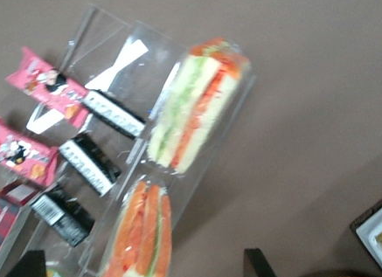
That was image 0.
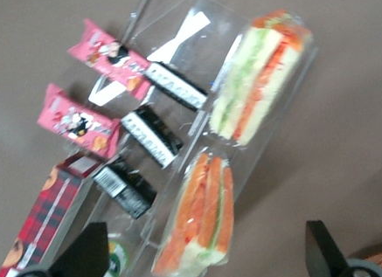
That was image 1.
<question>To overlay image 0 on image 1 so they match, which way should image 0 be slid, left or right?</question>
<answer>right</answer>
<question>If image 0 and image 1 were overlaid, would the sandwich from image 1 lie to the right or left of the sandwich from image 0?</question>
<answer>right</answer>
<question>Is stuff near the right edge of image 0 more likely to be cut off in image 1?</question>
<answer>yes</answer>
